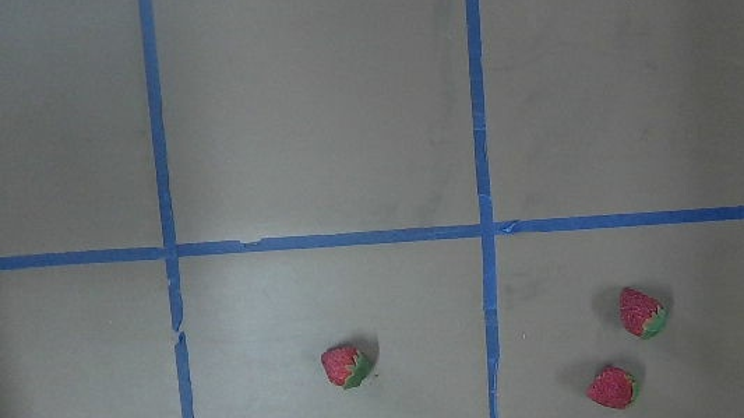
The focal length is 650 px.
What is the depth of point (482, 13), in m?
0.48
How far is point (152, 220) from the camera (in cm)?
49.5
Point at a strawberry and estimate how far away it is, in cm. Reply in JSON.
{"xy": [644, 316], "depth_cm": 47.3}
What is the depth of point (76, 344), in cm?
50.5
